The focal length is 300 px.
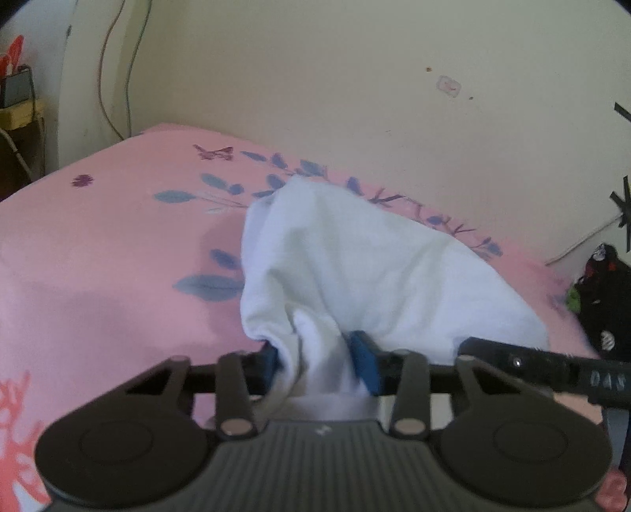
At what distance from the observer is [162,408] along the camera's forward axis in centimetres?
6.2

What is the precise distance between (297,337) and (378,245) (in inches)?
2.52

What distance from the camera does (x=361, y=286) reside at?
0.150m

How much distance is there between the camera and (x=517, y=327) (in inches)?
5.20

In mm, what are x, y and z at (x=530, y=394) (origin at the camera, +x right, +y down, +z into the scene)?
(60, 35, 63)

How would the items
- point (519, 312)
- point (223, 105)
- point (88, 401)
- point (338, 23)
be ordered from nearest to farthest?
point (88, 401)
point (519, 312)
point (338, 23)
point (223, 105)

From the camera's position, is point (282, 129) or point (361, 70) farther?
point (282, 129)

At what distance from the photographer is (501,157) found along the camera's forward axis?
15.19 inches

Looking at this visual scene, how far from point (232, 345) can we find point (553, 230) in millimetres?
581

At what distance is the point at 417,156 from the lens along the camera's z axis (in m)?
0.414

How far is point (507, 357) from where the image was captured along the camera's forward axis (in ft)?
0.331

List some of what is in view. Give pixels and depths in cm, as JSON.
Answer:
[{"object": "pink floral bedsheet", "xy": [111, 252], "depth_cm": 17.2}]

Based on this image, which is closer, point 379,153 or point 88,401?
point 88,401

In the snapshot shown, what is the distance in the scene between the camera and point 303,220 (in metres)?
0.138

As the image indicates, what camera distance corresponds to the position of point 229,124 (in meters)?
0.417

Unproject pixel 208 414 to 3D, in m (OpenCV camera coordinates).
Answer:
(-0.053, 0.067, 0.117)

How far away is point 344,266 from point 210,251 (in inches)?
4.61

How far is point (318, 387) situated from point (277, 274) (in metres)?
0.055
